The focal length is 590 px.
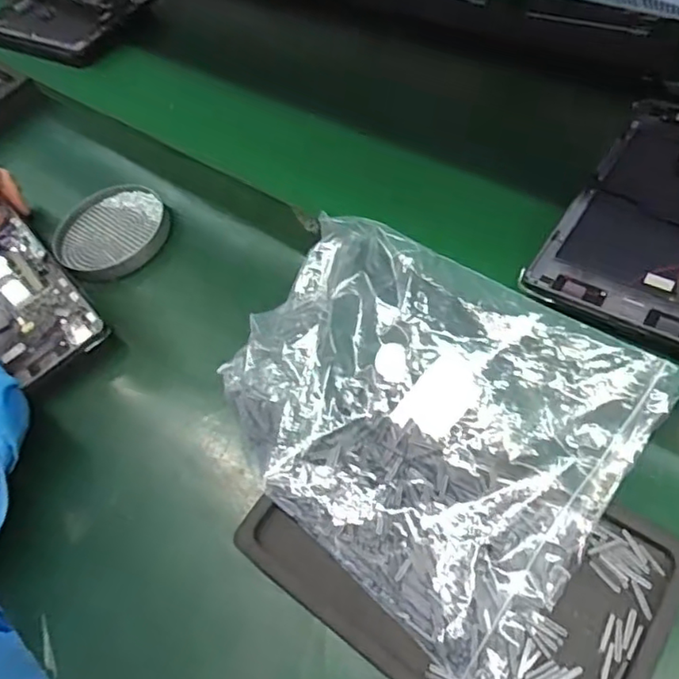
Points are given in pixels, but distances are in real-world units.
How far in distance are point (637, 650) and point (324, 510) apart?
0.636 feet

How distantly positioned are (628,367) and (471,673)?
0.204 meters

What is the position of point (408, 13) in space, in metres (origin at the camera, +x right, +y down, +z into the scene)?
(0.110, -0.517, 0.914)

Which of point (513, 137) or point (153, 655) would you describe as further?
point (513, 137)

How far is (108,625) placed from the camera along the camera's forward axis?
41.2 cm

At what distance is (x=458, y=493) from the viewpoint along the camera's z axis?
377 millimetres

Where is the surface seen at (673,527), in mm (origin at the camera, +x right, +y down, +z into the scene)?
(208, 117, 360)

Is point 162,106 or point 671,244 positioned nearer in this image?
point 671,244

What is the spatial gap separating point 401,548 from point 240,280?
32.7cm

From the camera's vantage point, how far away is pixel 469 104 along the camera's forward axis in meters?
1.001

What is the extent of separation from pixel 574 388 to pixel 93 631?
1.161 ft

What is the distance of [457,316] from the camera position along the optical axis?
0.422 meters

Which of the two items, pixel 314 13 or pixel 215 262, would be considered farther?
pixel 314 13

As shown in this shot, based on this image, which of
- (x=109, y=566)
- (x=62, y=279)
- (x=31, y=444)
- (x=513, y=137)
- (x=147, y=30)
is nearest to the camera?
(x=109, y=566)

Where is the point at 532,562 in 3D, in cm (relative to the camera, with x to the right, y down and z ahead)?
(11.1, 12.8, 34.0)

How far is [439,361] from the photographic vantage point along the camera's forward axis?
0.424 meters

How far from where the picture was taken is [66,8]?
94.1 cm

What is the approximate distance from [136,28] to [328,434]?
770 mm

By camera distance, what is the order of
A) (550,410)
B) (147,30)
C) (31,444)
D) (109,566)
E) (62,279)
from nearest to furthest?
(550,410)
(109,566)
(31,444)
(62,279)
(147,30)

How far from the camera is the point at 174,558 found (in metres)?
0.423

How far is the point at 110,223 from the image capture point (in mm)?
633

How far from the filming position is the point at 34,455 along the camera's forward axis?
48.5 cm

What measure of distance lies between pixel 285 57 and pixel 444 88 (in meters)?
0.273
